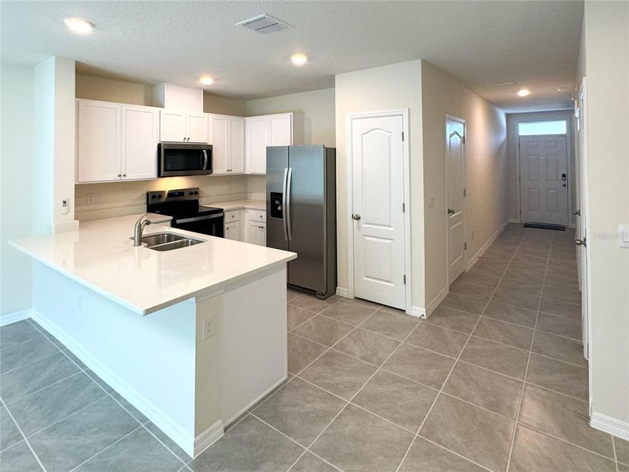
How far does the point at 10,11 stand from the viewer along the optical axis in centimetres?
225

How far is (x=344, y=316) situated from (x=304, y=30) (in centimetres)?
256

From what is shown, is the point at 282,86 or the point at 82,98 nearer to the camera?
the point at 82,98

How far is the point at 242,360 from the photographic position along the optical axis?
216 cm

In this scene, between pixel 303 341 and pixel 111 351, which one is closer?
pixel 111 351

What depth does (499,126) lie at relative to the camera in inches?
274

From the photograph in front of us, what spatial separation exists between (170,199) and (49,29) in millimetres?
2382

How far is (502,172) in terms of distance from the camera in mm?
7403

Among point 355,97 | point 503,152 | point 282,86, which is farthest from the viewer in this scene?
point 503,152

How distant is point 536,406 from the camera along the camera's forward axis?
2227 mm

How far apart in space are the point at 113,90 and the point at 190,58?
4.68 feet

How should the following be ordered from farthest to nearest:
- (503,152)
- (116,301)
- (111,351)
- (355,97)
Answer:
(503,152) → (355,97) → (111,351) → (116,301)

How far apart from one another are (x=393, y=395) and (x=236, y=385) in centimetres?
103

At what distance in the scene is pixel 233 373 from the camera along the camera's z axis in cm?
211

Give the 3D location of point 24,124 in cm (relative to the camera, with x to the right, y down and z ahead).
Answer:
(-279, -107, 344)

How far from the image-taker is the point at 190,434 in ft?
6.21

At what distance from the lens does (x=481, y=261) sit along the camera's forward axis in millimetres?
5509

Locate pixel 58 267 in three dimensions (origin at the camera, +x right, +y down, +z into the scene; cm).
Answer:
(-157, 19, 219)

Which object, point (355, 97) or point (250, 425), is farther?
point (355, 97)

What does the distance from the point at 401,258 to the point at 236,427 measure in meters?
2.25

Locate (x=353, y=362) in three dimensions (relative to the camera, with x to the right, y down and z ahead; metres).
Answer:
(0.30, 0.98, 2.77)

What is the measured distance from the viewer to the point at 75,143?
3.38 m

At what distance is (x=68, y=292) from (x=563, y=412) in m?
3.72
